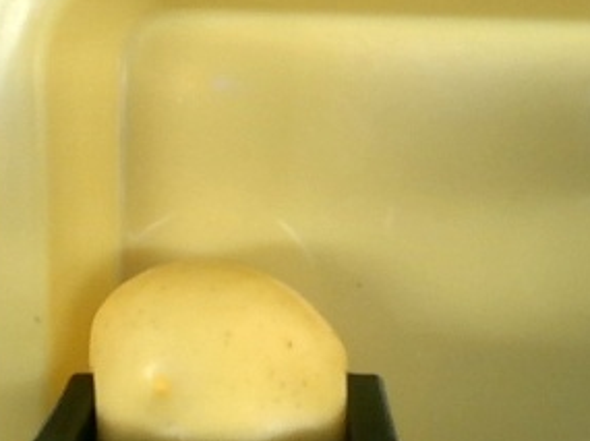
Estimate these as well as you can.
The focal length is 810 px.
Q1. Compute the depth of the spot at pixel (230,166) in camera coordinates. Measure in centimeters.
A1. 18.9 centimeters

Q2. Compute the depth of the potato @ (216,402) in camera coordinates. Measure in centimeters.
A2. 13.6 centimeters

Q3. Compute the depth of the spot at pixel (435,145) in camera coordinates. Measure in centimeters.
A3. 18.9 centimeters

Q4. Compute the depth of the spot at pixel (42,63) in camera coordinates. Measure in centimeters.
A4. 16.6 centimeters

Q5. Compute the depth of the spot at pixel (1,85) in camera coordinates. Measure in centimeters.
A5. 16.3 centimeters

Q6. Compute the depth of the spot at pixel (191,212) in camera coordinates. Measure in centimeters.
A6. 19.1 centimeters

